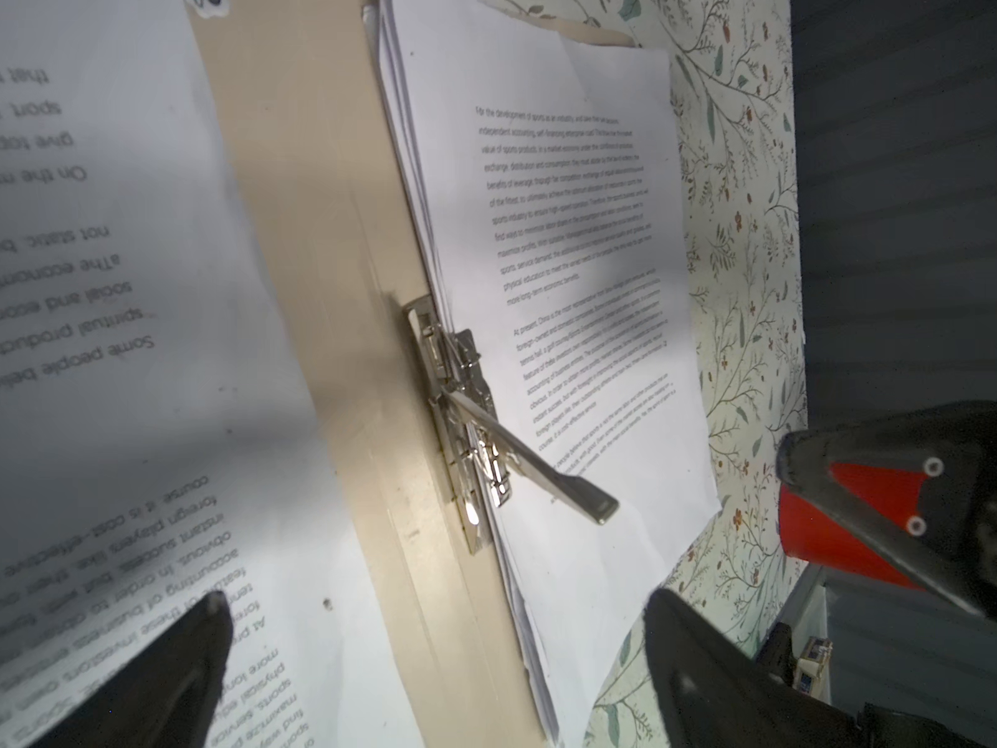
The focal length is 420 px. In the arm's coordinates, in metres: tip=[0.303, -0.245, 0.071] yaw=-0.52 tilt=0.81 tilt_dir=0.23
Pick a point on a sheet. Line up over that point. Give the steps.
Sheet: pixel (85, 469)
Where the gripper would land: (333, 551)
Offset right in the picture ≈ -0.063 m
Offset up in the picture ≈ 0.031 m
Picture right, in the arm's axes = (cos(yaw), sin(yaw)) = (cos(-0.52), sin(-0.52)) = (0.868, -0.497)
Picture up, in the arm's axes = (-sin(yaw), cos(yaw)) = (0.497, 0.868)
Move = offset right × picture right + offset up × picture up = -0.063 × (0.868, -0.497) + 0.031 × (0.497, 0.868) = (-0.039, 0.058) m
Target = tip + move = (0.303, -0.245) + (-0.039, 0.058) = (0.264, -0.187) m
Length of the move = √((-0.039)² + 0.058²) = 0.070 m
Lined up before moving (within 0.02 m)? 0.070 ≥ 0.02, so no
